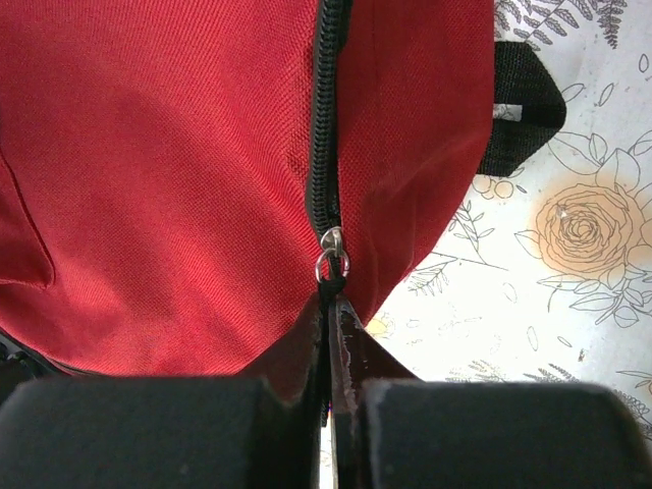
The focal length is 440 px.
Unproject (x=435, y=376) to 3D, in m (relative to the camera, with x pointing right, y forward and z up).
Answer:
(0.061, 0.243, -0.073)

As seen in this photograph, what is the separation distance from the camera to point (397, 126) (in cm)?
13.4

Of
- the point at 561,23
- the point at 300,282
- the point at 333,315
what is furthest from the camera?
the point at 561,23

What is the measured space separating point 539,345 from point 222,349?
0.148 m

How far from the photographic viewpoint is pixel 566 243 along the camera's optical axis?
0.635 ft

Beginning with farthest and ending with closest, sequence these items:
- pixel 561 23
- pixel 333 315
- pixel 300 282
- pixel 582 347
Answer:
pixel 582 347, pixel 561 23, pixel 300 282, pixel 333 315

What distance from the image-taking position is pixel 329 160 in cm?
12.0

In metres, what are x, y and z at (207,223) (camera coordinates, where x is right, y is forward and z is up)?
(-0.045, 0.167, 0.008)

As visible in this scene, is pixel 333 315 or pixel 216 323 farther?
pixel 216 323

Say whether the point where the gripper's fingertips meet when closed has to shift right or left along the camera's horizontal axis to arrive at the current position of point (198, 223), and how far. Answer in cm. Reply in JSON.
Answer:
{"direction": "left", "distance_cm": 5.0}

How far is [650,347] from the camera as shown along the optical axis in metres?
0.186

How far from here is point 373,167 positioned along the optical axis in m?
0.129

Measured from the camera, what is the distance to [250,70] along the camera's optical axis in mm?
132

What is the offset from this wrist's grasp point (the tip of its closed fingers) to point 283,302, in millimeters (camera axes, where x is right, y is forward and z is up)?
(-16, 10, -1)

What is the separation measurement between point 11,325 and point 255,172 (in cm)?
17.5

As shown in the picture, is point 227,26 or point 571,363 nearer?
point 227,26

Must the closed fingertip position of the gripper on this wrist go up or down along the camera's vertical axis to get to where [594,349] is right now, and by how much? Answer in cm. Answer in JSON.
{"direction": "down", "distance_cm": 2.8}

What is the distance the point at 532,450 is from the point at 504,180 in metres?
0.189

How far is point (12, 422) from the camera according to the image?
3.2 centimetres

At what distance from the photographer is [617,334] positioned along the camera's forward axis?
0.191m

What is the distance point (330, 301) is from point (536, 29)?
145mm

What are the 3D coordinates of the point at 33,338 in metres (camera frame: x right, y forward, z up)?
(-0.151, 0.227, -0.049)

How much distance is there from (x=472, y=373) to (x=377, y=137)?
0.512 ft

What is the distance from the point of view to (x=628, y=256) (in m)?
0.182

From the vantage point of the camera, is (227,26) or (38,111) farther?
(38,111)

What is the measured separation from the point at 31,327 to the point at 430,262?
0.210 metres

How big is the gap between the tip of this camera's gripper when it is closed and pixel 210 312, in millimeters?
57
